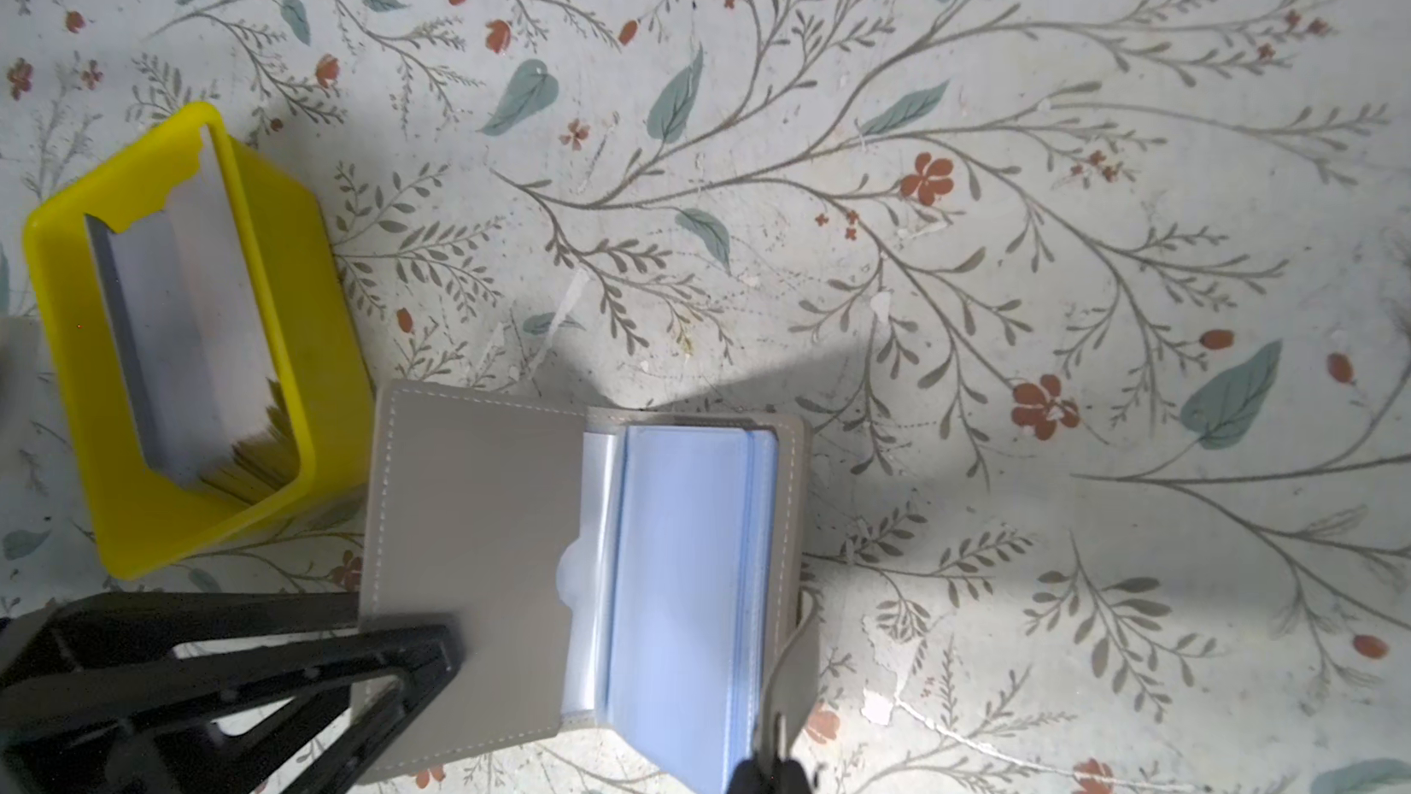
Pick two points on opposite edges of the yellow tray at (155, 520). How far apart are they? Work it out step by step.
Real size ≈ 13.5 cm
Edges: (141, 138), (251, 528)
Size in pixels = √((251 − 141)² + (528 − 138)²) = 405 px
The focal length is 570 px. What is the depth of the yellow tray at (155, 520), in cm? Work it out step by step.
Distance from the camera = focal length × real size ÷ size in pixels = 570 × 13.5 ÷ 405 = 19.0 cm
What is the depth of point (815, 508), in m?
0.188
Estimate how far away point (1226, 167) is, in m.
0.164
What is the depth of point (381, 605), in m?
0.153
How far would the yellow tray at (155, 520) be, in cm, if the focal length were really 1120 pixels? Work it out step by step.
Distance from the camera = focal length × real size ÷ size in pixels = 1120 × 13.5 ÷ 405 = 37.3 cm
